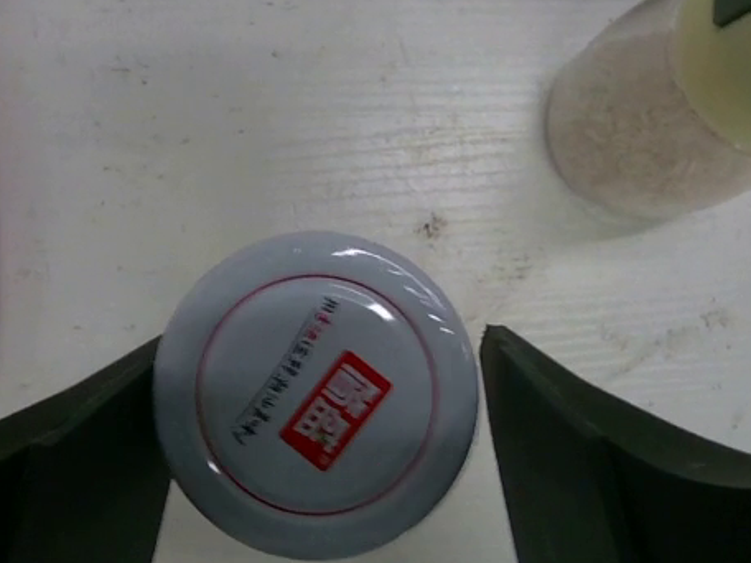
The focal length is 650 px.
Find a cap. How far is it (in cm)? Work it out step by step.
Position in the image: (315, 379)
Opposite edges: (315, 232), (315, 558)
Size in pixels = 558 - 232 = 326 px
Physical size ≈ 5.4 cm
Depth = focal length × physical size / size in pixels = 650 × 5.4 / 326 = 10.8 cm
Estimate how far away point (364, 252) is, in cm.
10.9
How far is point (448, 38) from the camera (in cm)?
21.8
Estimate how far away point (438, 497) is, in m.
0.107
